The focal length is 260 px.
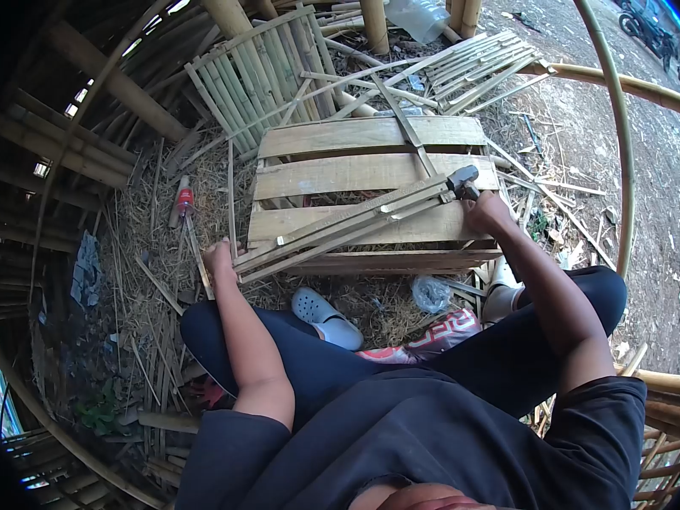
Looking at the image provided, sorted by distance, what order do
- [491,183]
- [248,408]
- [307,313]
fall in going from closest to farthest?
[248,408], [491,183], [307,313]

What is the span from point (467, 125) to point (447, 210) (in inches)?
10.42

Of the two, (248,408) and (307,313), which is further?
(307,313)

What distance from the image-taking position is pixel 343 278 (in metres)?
0.919

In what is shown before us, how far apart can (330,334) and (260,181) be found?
0.466m

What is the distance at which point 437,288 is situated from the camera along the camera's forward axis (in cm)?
78.4

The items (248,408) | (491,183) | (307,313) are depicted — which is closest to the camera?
(248,408)

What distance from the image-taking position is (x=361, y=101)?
3.021 ft

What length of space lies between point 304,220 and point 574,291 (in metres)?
0.544

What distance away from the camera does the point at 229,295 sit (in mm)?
484

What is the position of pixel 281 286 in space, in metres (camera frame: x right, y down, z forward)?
(-0.214, 0.113, 0.931)

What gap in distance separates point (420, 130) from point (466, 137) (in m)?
0.118

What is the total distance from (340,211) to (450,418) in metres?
0.441

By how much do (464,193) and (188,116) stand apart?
4.724 feet

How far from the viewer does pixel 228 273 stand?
1.717ft

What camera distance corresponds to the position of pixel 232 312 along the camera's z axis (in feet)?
1.505

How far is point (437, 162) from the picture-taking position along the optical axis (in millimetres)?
561

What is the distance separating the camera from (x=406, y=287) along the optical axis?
85.1 centimetres

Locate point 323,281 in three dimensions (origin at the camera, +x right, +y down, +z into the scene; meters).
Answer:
(-0.056, 0.091, 0.902)

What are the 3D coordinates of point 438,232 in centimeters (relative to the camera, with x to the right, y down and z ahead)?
(20.8, -4.7, 52.7)

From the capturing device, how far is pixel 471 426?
0.217m
